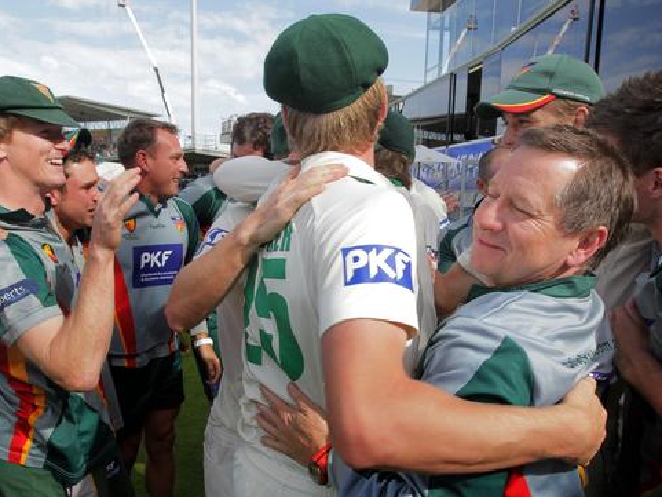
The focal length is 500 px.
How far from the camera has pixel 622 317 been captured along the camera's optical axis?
1300mm

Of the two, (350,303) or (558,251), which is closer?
(350,303)

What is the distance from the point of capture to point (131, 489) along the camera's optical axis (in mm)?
2345

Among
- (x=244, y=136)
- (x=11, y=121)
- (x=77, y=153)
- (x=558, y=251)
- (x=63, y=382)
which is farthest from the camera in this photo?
(x=244, y=136)

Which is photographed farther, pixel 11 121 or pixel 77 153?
pixel 77 153

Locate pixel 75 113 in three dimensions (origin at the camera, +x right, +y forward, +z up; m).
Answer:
(-16.99, 34.00, 8.97)

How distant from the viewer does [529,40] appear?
22.5ft

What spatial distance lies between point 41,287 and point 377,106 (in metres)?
1.32

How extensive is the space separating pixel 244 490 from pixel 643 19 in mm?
4958

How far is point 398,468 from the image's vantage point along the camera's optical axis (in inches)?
32.2

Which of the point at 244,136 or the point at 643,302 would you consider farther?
the point at 244,136

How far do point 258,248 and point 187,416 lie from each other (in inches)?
154

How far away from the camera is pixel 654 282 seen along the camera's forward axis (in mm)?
1241

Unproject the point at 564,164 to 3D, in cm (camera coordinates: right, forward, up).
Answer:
(48, 101, 17)

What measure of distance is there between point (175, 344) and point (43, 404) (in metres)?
1.27

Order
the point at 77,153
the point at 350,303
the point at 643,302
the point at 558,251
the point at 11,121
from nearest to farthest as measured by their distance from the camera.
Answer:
the point at 350,303 → the point at 558,251 → the point at 643,302 → the point at 11,121 → the point at 77,153

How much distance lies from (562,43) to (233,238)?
19.0 feet

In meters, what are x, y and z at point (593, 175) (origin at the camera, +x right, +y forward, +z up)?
(0.55, 1.02, 0.15)

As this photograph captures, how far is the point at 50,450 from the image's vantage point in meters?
1.91

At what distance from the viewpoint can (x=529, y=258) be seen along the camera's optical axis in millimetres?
1027

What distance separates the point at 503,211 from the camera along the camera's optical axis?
41.5 inches

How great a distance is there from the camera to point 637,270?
155cm

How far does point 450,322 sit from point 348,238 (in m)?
0.26
